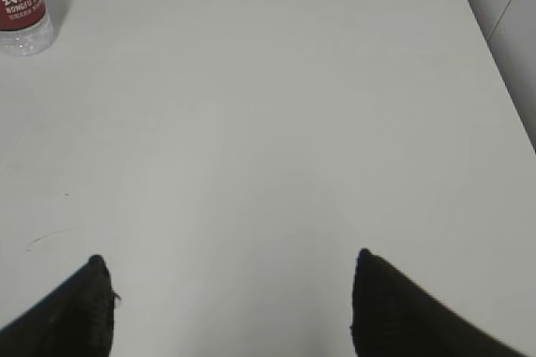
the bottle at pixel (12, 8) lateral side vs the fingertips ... left
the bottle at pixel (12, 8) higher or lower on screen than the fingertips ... higher
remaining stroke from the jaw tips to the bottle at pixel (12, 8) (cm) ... 37.3
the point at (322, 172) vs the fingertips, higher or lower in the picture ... higher
